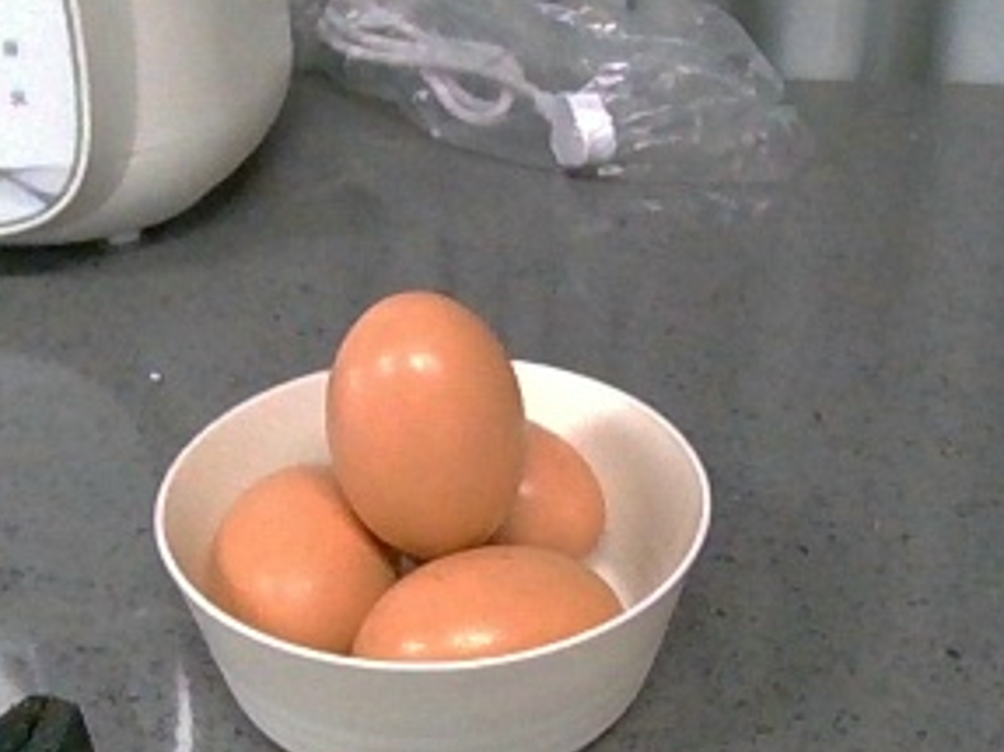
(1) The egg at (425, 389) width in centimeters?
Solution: 4.1
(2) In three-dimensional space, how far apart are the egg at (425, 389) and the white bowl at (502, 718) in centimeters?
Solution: 6.7
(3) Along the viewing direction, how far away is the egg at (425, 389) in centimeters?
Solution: 28.1
